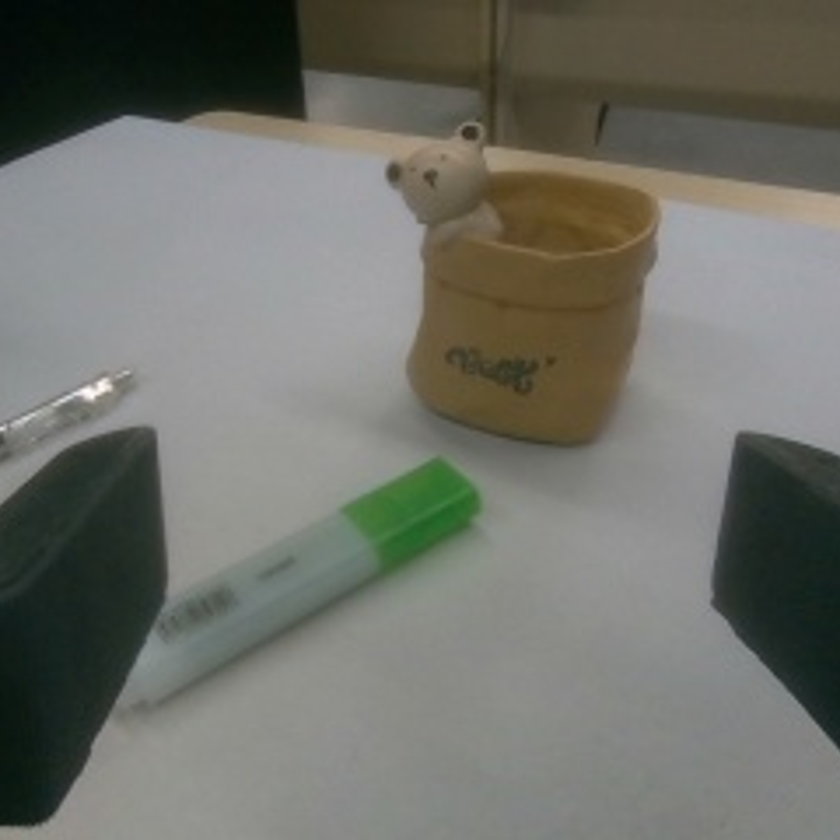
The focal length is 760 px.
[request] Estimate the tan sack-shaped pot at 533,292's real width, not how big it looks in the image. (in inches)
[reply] 2.8 in.
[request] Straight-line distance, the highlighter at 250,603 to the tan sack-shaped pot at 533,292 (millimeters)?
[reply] 127 mm.
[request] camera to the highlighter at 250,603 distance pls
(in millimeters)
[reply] 211 mm.
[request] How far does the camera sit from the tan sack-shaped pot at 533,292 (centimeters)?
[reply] 23.7 cm.
